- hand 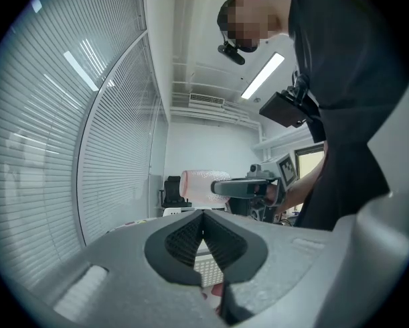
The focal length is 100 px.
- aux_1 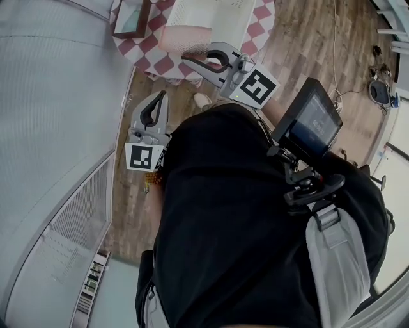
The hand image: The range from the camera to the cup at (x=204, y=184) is 0.21 metres.
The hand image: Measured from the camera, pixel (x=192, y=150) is 2.87 metres away.
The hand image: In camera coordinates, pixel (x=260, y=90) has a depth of 2.19 metres.
